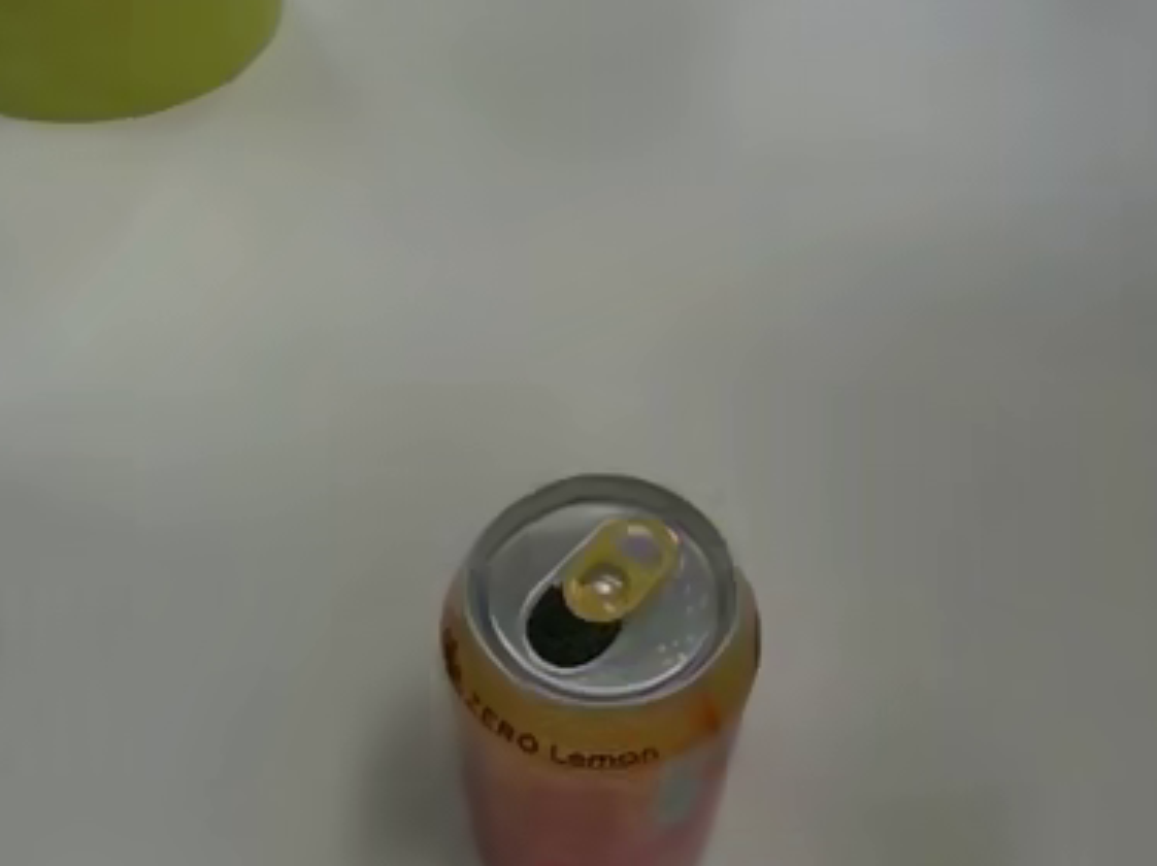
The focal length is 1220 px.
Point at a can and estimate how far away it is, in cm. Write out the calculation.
Location: (601, 681)
Edges: (459, 703), (744, 703)
Apparent size = 744 - 459 = 285 px
Physical size ≈ 5.7 cm
Distance from the camera = focal length × physical size / apparent size = 1220 × 5.7 / 285 = 24.4 cm
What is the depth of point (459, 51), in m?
0.55
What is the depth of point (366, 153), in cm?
50.3
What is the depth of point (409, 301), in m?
0.46
